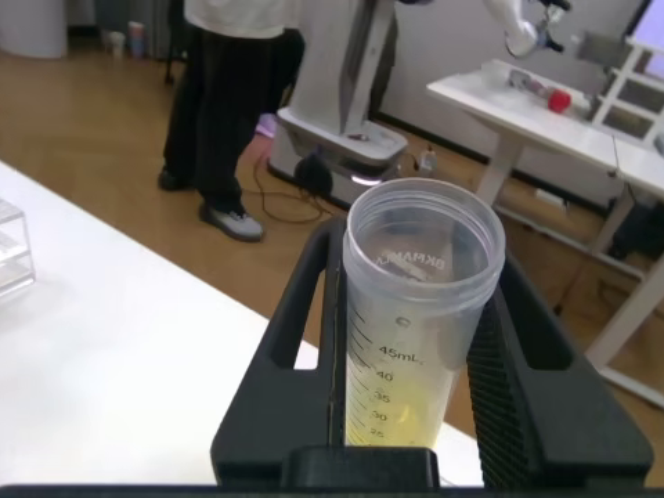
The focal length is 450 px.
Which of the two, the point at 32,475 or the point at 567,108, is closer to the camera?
the point at 32,475

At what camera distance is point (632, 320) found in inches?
54.49

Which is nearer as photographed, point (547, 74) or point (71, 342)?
point (71, 342)

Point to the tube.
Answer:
(417,332)

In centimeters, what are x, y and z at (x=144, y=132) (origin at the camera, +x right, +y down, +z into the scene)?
(-90.2, -56.7, 225.2)

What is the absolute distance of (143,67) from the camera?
2974mm

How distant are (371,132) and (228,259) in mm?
972

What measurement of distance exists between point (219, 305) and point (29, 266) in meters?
0.164

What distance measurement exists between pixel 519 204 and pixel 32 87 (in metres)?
2.702

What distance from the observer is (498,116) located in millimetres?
1277

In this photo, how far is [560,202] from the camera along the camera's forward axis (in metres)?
2.831

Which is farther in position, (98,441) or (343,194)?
(343,194)

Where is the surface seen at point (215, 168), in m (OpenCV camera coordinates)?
(-0.395, -0.277, 1.575)

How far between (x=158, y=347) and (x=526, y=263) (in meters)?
2.007

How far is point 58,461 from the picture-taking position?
29.8 cm

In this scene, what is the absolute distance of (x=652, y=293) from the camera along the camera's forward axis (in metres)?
1.325

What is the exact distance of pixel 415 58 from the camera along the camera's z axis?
306.6 centimetres

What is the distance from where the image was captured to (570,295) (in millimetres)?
1941
